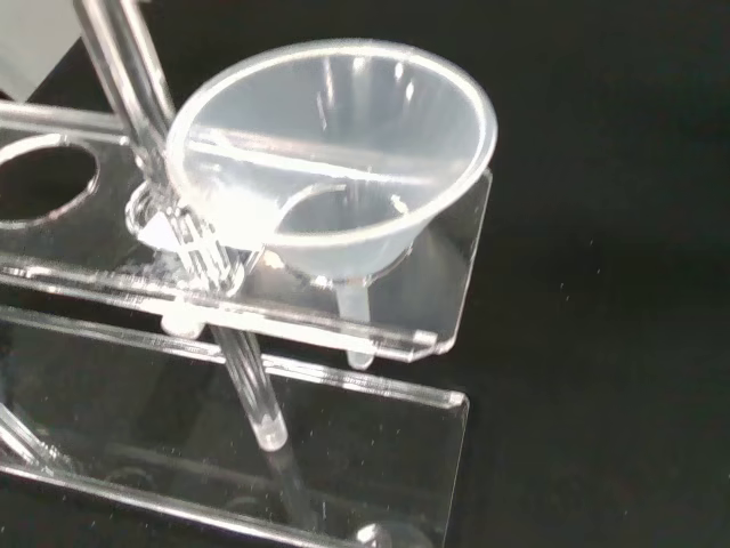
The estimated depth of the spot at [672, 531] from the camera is 341 mm.
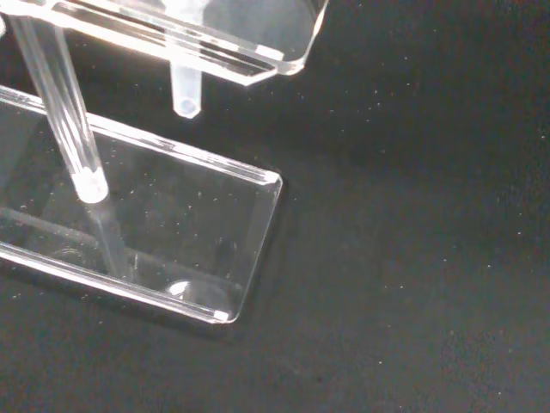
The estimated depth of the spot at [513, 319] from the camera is 305 mm.
